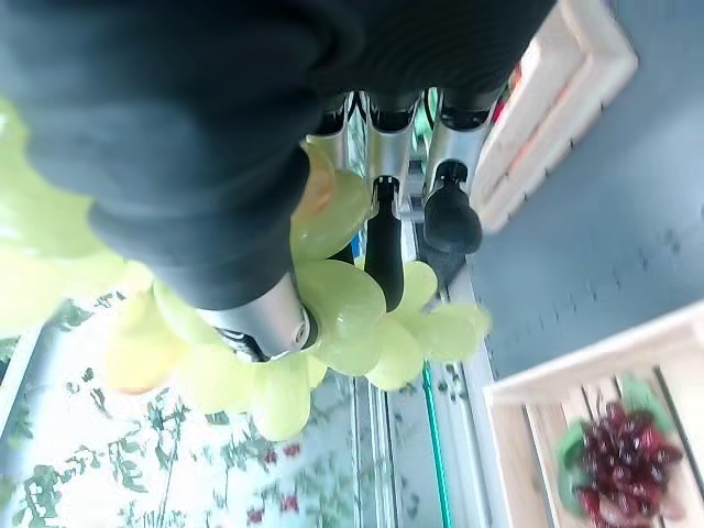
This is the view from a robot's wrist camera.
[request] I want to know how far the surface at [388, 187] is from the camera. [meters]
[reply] 0.154 meters.
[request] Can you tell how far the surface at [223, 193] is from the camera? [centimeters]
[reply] 5.5 centimeters.
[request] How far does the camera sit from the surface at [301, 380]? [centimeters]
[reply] 12.1 centimeters.
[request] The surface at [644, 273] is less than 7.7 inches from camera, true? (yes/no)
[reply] No.
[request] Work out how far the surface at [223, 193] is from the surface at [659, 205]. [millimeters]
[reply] 535 millimeters.
